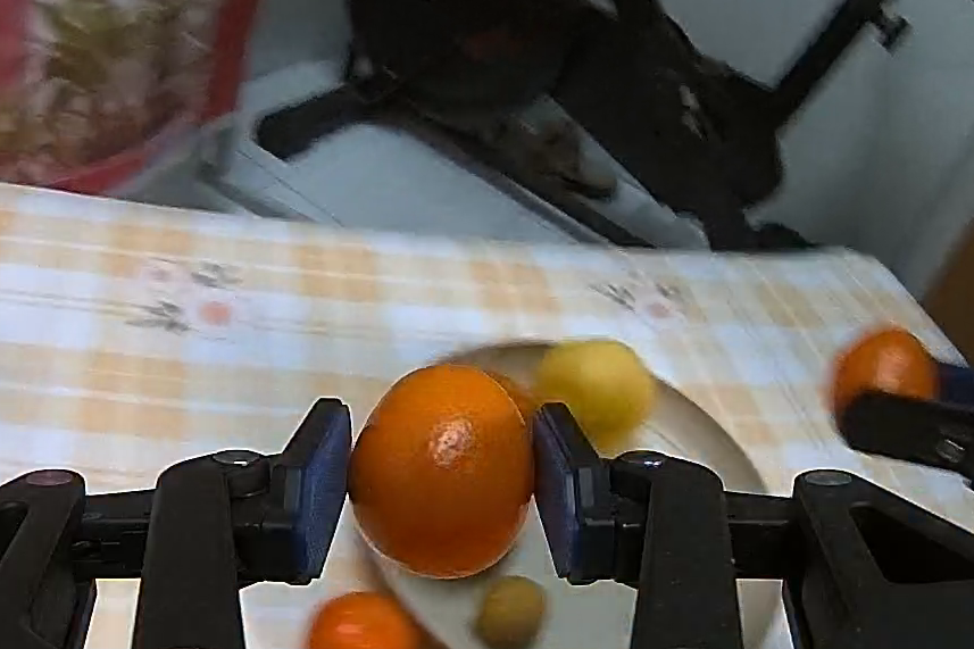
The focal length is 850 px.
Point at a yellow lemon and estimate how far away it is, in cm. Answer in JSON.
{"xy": [597, 377], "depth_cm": 37.3}
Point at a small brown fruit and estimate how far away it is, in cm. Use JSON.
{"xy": [512, 613], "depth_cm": 29.8}
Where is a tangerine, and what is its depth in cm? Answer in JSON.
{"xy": [364, 627], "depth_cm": 27.0}
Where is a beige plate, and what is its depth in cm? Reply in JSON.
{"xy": [716, 440], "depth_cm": 40.3}
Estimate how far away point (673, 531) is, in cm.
8.5
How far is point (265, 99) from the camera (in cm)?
155.7
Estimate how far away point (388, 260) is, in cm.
49.7
